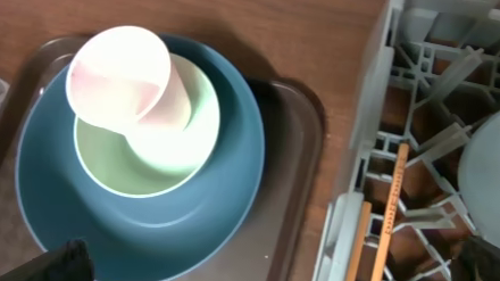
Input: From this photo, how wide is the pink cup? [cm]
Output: 8.0 cm
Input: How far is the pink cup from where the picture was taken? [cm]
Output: 28.2 cm
